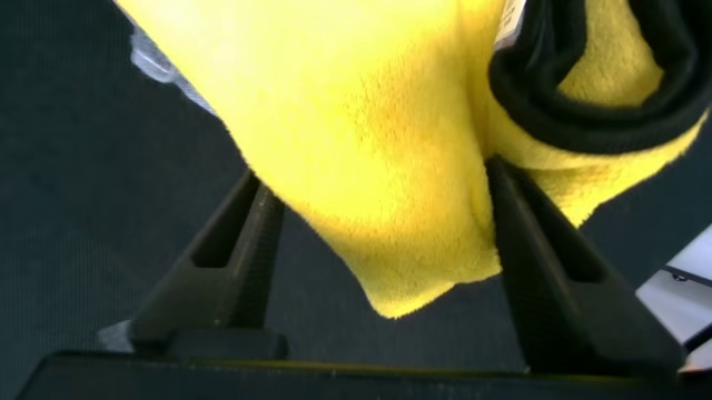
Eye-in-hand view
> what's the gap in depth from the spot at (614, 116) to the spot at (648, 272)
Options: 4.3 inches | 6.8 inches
6.8 inches
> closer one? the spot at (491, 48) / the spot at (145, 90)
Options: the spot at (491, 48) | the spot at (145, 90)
the spot at (491, 48)
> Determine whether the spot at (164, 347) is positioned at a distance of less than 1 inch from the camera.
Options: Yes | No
No
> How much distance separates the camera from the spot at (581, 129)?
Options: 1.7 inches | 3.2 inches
3.2 inches
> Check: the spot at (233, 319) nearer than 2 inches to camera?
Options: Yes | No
No
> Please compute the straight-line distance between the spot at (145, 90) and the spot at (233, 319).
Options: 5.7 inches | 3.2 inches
5.7 inches
